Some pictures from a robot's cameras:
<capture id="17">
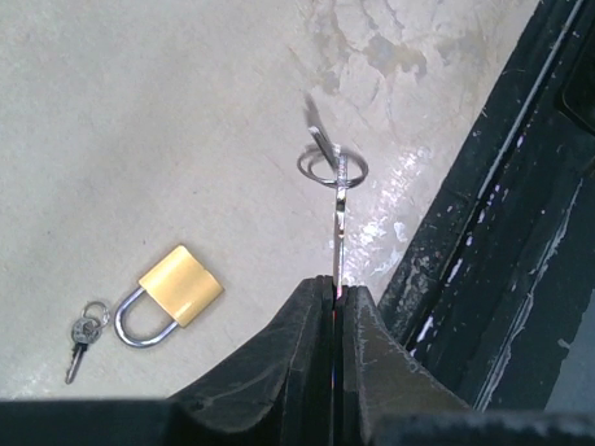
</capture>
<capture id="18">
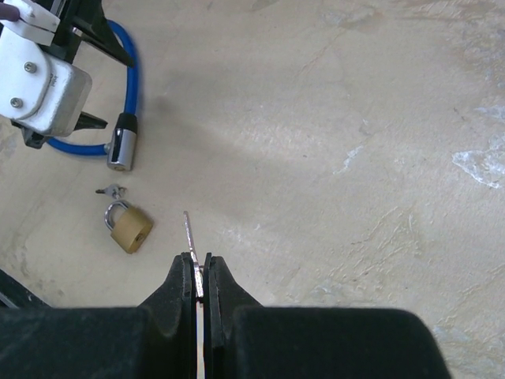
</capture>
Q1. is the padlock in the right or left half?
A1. left

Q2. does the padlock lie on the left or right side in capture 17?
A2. left

